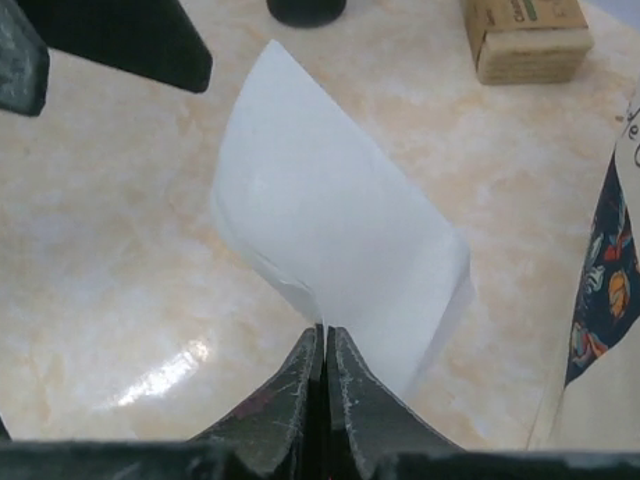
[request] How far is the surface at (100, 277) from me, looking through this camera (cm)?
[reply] 45.2
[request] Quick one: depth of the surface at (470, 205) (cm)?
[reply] 47.2
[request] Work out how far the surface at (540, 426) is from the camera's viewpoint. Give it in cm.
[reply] 36.6
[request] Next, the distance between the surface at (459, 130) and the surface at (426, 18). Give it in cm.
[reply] 16.7
